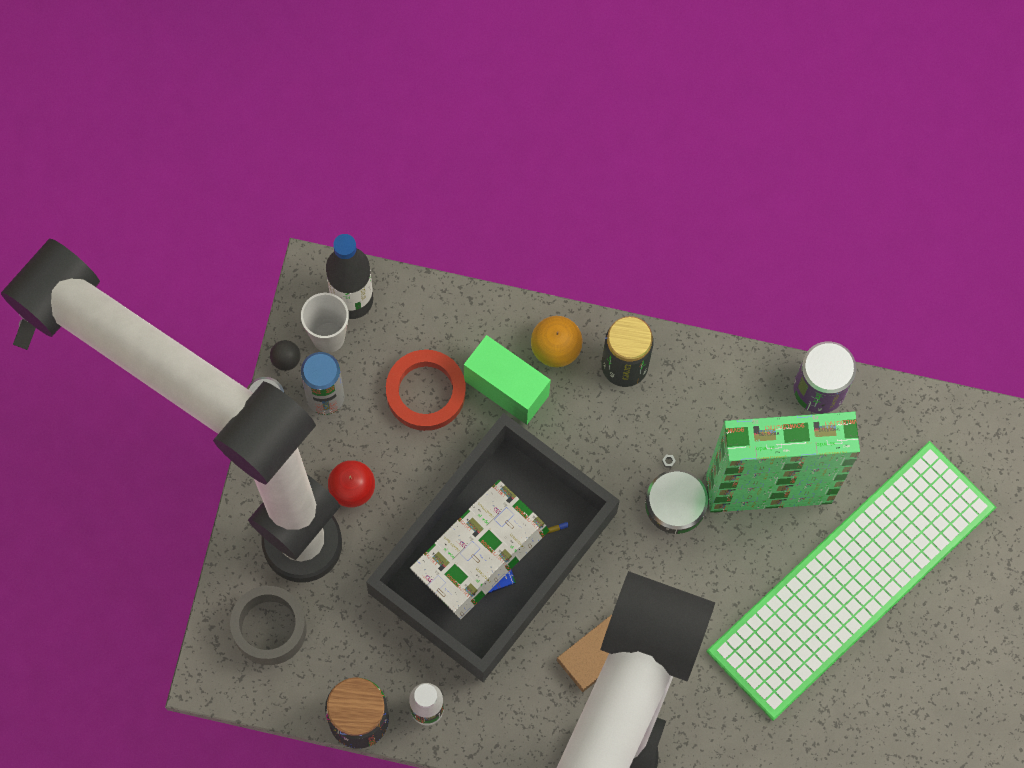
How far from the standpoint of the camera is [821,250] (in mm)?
4548

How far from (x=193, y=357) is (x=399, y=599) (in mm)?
547

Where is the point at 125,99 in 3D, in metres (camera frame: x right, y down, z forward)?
(-0.678, -0.499, 4.609)

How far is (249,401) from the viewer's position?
3085 millimetres

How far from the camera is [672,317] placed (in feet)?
14.795

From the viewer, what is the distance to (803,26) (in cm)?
466.7

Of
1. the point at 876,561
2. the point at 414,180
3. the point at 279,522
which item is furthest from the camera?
the point at 414,180

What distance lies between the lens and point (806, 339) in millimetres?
4502

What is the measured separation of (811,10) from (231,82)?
3.399ft

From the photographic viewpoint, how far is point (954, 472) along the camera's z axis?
3.646 meters

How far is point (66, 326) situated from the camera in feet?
10.553

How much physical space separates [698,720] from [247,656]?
61.6 cm

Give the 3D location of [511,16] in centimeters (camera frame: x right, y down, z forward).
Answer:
(-0.1, -65.2, 466.5)

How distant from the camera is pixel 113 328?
317.3 centimetres

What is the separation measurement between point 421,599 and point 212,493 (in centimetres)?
90.4

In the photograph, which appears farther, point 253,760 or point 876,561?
point 253,760
